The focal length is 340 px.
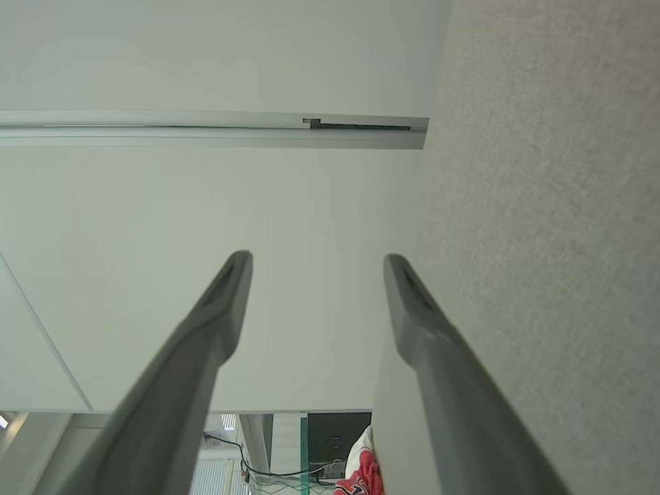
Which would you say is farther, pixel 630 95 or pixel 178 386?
pixel 630 95

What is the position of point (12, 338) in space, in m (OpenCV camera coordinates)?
(-0.941, 0.271, 0.944)

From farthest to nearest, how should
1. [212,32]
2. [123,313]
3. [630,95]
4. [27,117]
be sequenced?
1. [123,313]
2. [27,117]
3. [212,32]
4. [630,95]

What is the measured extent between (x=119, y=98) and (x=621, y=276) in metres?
0.75

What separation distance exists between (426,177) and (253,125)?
0.41 metres

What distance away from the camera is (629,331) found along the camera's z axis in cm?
13.2

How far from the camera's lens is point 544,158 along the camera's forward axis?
176 mm

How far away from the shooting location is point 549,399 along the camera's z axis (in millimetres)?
174

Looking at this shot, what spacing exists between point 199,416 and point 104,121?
2.450 ft

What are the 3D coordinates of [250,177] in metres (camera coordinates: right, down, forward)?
(-0.168, -0.149, 0.707)

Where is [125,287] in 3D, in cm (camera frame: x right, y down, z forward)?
(-53.6, 10.5, 86.3)

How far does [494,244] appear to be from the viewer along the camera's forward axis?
0.720 feet

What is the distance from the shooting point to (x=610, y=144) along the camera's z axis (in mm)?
138

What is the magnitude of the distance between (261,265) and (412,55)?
0.56 meters

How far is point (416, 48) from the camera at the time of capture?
0.58m

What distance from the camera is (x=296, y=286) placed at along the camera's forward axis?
893 mm

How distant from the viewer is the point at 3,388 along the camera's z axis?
42.16 inches

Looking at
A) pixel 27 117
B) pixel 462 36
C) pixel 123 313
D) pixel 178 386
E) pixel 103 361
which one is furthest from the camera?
pixel 103 361

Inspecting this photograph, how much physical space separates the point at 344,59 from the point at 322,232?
366 millimetres

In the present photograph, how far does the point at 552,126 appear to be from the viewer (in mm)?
170

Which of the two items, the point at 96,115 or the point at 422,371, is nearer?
the point at 422,371

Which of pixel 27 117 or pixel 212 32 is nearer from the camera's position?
pixel 212 32

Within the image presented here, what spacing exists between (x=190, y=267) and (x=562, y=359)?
81.7 centimetres
